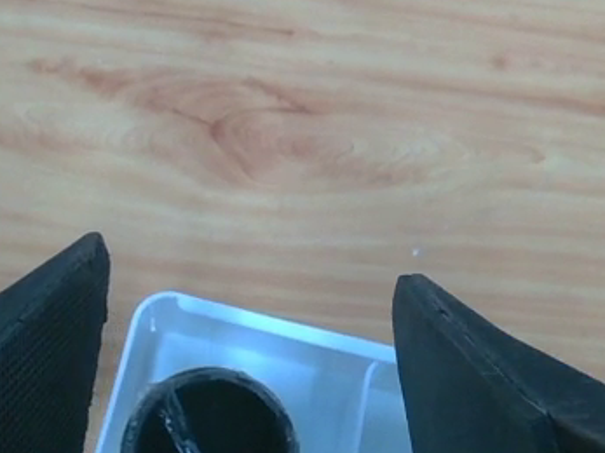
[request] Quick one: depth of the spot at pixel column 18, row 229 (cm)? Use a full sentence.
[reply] In this image, the depth of the spot at pixel column 18, row 229 is roughly 29.7 centimetres.
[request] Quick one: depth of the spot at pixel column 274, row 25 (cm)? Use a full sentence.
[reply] The z-distance from the camera to the spot at pixel column 274, row 25 is 35.8 centimetres.
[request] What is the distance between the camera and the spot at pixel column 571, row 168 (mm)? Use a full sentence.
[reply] The spot at pixel column 571, row 168 appears at a camera distance of 351 millimetres.
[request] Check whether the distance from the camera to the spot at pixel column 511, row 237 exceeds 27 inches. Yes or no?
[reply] No.
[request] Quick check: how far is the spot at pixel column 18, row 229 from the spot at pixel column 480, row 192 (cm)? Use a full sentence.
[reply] As the crow flies, the spot at pixel column 18, row 229 to the spot at pixel column 480, row 192 is 19.8 centimetres.
